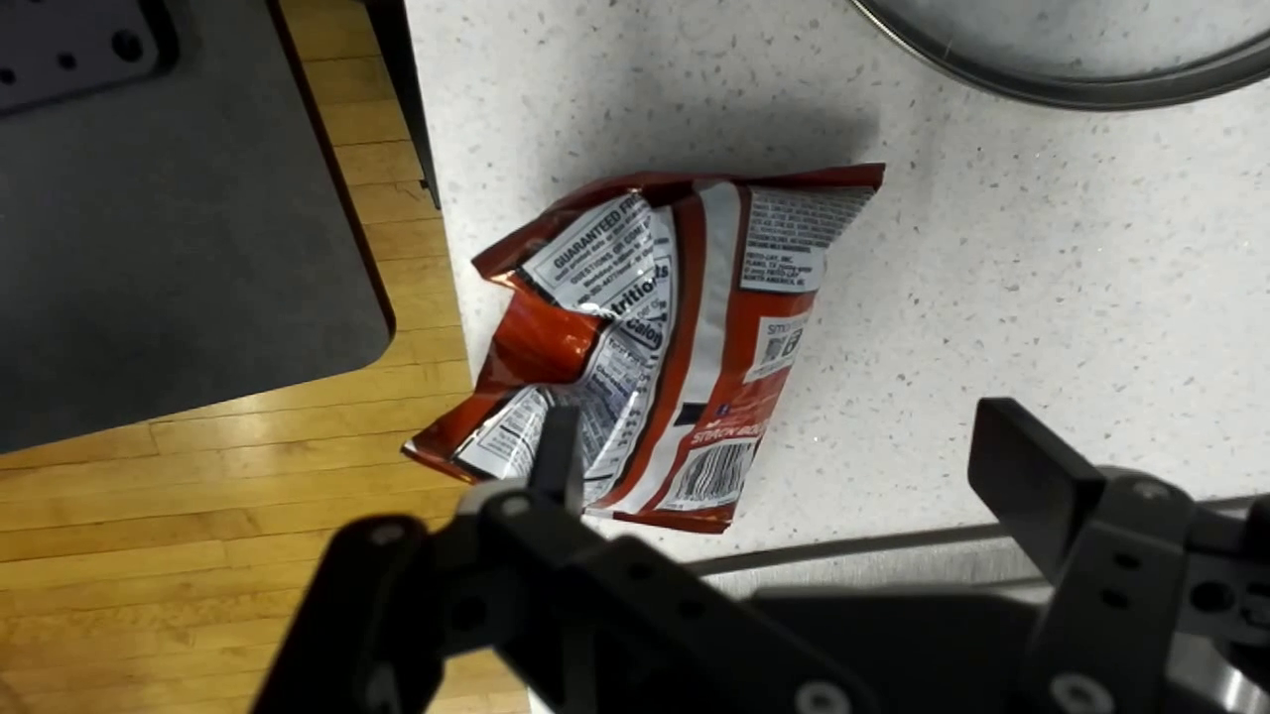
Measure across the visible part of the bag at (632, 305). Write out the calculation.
Physical size ≈ 10.7 cm
Edge pixels: (494, 244), (788, 375)
Size in the image = √((788 − 494)² + (375 − 244)²) = 322 px
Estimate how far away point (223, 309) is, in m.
0.347
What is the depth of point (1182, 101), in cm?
23.9
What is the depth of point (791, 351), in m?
0.245
